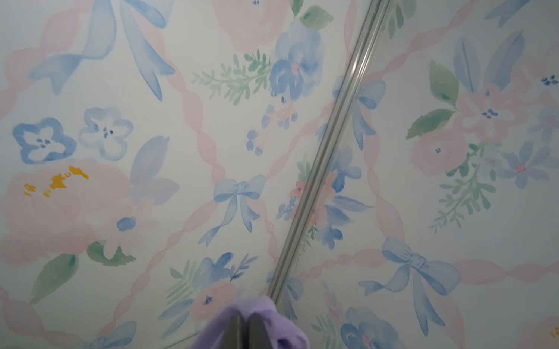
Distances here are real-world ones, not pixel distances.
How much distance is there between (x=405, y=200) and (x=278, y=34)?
41.9cm

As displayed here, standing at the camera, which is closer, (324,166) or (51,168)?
(51,168)

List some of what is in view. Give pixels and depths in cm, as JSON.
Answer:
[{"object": "cloth", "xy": [291, 341], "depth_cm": 7.6}]

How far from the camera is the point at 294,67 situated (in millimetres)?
539

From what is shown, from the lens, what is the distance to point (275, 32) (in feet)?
1.56

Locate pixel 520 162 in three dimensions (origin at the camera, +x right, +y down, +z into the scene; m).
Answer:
(0.393, -0.018, 0.476)

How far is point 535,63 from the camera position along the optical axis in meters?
0.47

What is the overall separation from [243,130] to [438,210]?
419 millimetres

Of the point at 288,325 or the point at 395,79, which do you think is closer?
the point at 288,325

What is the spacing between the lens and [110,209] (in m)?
0.37

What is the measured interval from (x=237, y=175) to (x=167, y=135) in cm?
18.2

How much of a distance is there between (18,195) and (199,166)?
0.861ft

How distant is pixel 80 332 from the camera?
1.330 ft

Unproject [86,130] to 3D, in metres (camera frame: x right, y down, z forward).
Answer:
(-0.266, -0.058, 0.315)

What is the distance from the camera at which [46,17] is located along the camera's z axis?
253 millimetres

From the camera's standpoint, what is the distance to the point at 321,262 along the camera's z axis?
72.9 cm

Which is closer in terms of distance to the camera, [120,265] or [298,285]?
[120,265]

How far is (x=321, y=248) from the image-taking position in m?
0.73
